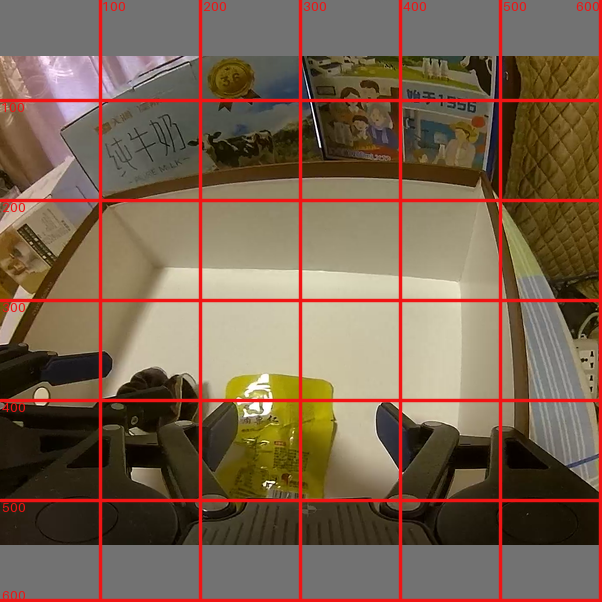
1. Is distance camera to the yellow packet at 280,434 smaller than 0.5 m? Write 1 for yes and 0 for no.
1
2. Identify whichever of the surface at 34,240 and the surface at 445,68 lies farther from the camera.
The surface at 34,240
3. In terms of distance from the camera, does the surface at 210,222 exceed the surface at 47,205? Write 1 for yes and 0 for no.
0
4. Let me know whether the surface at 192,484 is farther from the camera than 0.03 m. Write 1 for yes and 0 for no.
1
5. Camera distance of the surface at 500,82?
0.218 m
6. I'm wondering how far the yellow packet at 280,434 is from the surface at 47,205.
0.412 m
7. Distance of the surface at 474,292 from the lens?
0.209 m
